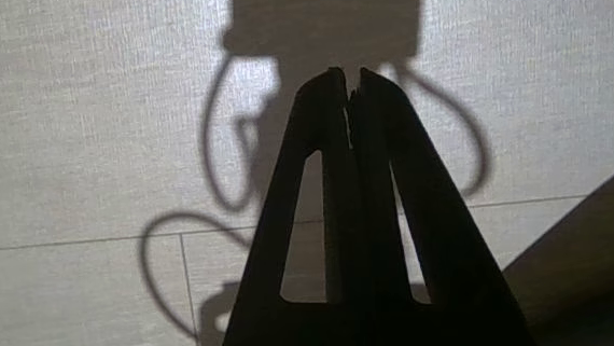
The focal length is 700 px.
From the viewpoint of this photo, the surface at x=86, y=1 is 48.4 centimeters away.
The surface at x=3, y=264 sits 54.5 centimeters from the camera.
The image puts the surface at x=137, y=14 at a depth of 48.7 centimeters.
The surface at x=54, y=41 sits 49.2 centimeters from the camera.
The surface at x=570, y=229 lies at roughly 53.6 centimeters from the camera.
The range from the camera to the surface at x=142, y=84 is 50.2 centimeters.
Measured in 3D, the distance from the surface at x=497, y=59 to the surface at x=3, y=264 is 40.5 centimeters.
